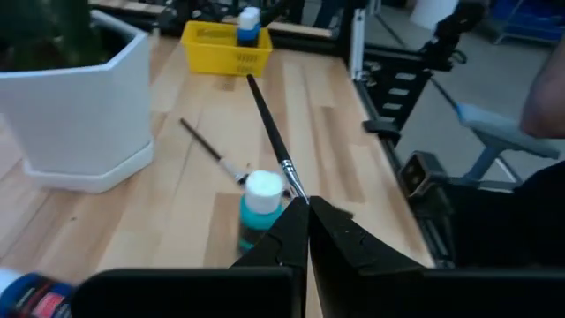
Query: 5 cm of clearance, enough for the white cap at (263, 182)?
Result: yes
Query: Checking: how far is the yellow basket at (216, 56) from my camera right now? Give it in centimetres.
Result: 49 cm
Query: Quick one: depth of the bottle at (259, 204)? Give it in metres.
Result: 0.21 m
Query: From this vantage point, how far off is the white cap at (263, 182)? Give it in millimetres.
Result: 209 mm
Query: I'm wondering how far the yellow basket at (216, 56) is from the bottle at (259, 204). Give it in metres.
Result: 0.37 m
